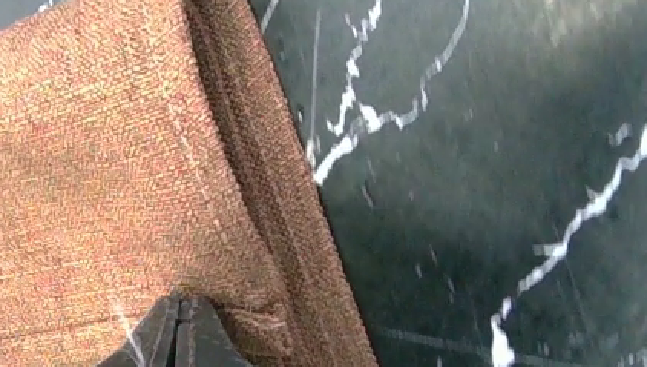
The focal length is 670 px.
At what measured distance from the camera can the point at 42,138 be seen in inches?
5.55

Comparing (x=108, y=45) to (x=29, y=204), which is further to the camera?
(x=29, y=204)

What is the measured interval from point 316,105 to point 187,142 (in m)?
0.027

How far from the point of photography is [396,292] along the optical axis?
0.441 ft

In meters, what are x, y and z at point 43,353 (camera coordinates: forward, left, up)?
(0.161, 0.073, -0.044)

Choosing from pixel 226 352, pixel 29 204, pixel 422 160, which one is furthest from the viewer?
pixel 29 204

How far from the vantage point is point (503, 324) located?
0.418ft

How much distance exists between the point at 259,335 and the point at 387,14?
66mm

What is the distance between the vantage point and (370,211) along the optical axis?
135 millimetres

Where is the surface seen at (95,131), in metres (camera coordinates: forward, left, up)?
(0.136, 0.048, 0.011)

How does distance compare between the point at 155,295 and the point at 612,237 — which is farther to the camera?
the point at 155,295

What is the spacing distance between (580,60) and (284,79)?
0.053m

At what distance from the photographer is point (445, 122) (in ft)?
0.418

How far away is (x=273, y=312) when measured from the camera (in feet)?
0.431

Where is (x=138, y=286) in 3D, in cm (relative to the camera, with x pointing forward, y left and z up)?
(14.6, 4.2, -2.3)

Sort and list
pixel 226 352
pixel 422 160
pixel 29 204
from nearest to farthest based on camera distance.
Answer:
pixel 226 352 < pixel 422 160 < pixel 29 204

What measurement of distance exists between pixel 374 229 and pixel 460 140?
0.024 m

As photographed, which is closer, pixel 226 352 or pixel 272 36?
pixel 226 352

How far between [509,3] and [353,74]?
3.0 cm

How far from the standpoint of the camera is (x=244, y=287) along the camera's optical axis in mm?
132

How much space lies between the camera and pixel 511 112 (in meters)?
0.123

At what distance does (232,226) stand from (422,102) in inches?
1.67

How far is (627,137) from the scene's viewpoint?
0.117 m
